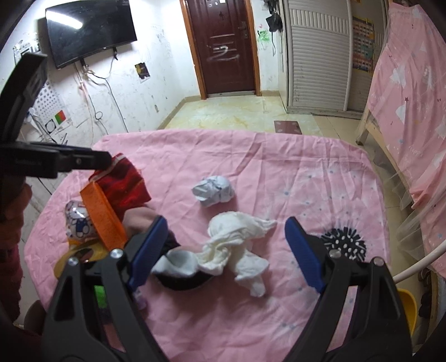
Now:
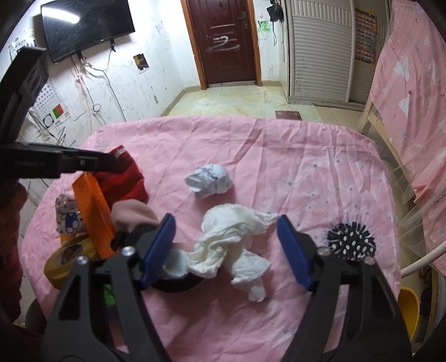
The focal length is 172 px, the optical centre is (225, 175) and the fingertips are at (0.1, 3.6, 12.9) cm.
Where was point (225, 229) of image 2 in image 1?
[229, 233]
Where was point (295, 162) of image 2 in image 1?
[291, 173]
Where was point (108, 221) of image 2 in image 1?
[118, 226]
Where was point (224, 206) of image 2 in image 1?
[227, 213]
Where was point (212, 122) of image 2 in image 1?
[215, 136]
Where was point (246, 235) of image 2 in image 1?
[248, 239]
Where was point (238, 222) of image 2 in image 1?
[240, 227]
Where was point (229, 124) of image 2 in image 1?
[231, 138]
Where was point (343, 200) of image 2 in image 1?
[335, 207]
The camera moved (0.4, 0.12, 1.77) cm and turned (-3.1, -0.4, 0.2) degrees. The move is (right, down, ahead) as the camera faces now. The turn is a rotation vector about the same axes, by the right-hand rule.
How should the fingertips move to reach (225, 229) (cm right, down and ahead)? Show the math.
Same point in image 1: (229, 233)
Lens distortion: small
Without the rotation = (229, 233) rotated by (3.1, 0.4, -0.2) degrees = (230, 223)
Disparity in y = 223 - 229 = -6 px, too small to triangulate
Estimated depth ≈ 10.5 cm
Right of the camera = (x - centre x) × depth / focal length = (225 - 225) × 10.5 / 172 = 0.0 cm
Down from the camera = (y - centre y) × depth / focal length = (229 - 175) × 10.5 / 172 = 3.3 cm
From the fingertips = (right, down, depth) - fingertips = (0.0, 3.3, 10.5) - (0.1, 3.6, 12.9) = (-0.1, -0.3, -2.4) cm
Would the fingertips close on that exact spot? yes
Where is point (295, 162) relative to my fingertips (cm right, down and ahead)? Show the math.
Same point in image 1: (291, 173)
Lens distortion: small
Without the rotation = (291, 173) rotated by (3.1, 0.4, -0.2) degrees = (293, 163)
Disparity in x = 293 - 295 = -2 px, too small to triangulate
Estimated depth ≈ 17.3 cm
Right of the camera ≈ 7.4 cm
Down from the camera ≈ -1.4 cm
From the fingertips = (right, down, depth) - fingertips = (7.4, -1.4, 17.3) - (0.1, 3.6, 12.9) = (7.3, -5.0, 4.4) cm
Would the fingertips close on that exact spot? no
